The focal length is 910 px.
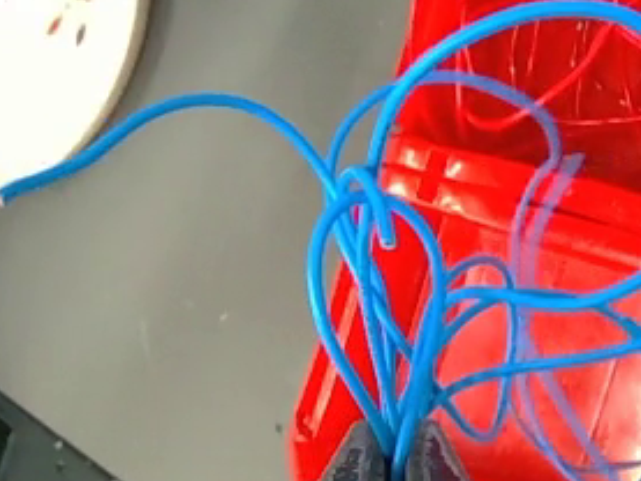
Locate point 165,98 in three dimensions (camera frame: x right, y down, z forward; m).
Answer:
(-0.076, -0.070, 0.473)

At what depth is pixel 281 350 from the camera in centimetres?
41.9

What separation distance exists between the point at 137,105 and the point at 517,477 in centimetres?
27.1

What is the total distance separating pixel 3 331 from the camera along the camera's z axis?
522 mm

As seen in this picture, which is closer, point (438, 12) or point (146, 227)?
point (438, 12)

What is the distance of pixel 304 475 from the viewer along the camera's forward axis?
0.347 m

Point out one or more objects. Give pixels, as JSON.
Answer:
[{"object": "blue cables", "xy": [406, 359]}]

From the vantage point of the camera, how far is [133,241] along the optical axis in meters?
0.476

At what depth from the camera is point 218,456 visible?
0.432m

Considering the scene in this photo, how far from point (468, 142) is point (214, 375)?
0.186 meters

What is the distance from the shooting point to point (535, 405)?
343 millimetres

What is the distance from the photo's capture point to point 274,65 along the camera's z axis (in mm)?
438

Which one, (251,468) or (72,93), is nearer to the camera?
(251,468)

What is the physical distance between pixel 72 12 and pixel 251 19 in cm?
11.3

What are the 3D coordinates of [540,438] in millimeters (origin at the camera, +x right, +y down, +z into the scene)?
(85, 76, 339)

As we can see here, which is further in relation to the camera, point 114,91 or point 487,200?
point 114,91

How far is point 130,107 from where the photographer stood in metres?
0.485

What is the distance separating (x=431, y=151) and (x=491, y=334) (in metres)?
0.093
